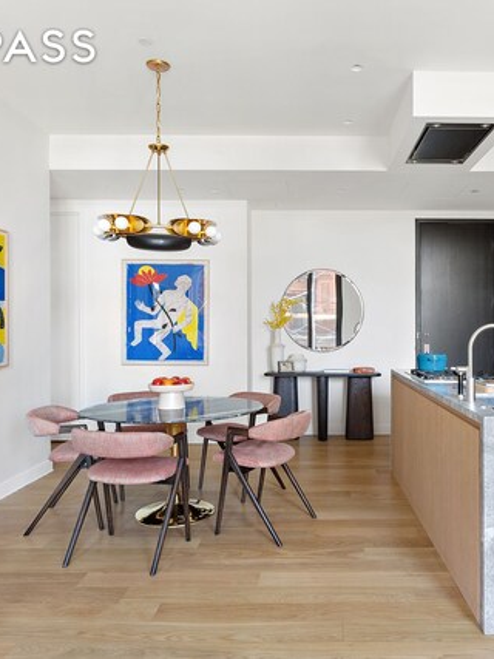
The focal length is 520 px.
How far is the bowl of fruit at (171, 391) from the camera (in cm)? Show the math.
Edges: (149, 386), (193, 386)
Actual size ≈ 28.8 cm
Size in the image = 193 - 149 = 44 px
Depth = focal length × actual size / size in the image = 520 × 28.8 / 44 = 340.4 cm
